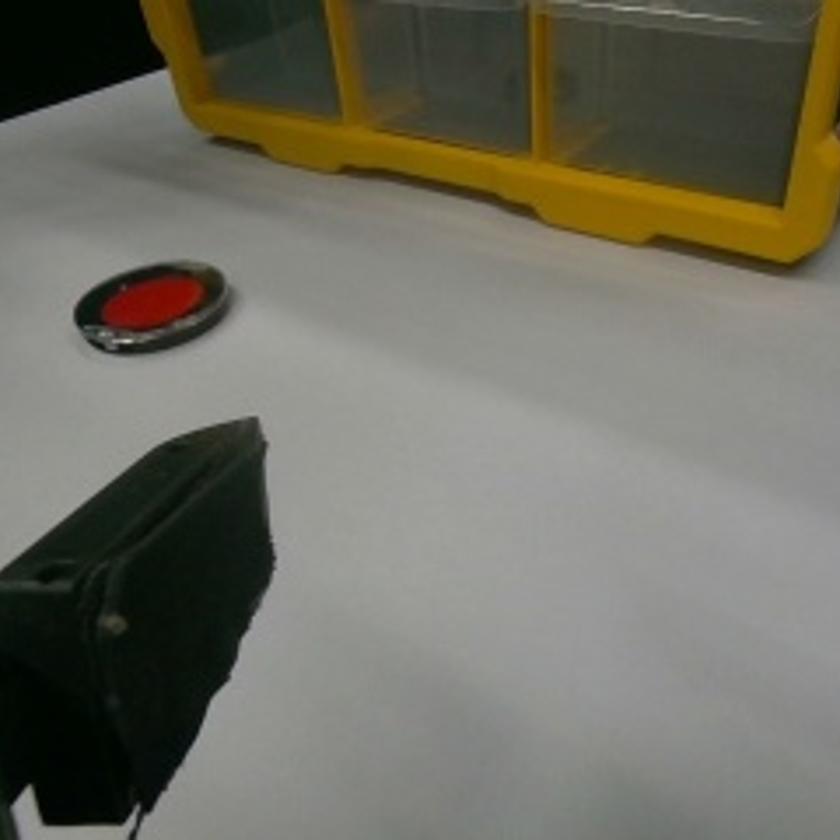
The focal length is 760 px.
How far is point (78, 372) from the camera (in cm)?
29.2
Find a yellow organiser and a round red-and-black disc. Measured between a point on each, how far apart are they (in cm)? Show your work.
Yellow organiser: pixel (684, 120), depth: about 31.4 cm
Round red-and-black disc: pixel (152, 306), depth: about 31.2 cm
Gap in the image plane: about 23.3 cm
Depth gap = 31.4 - 31.2 = 0.2 cm
Total distance = sqrt(gap in the image plane^2 + depth gap^2) = sqrt(23.3^2 + 0.2^2) = 23.3 cm
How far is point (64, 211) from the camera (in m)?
0.412
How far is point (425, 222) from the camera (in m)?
0.376
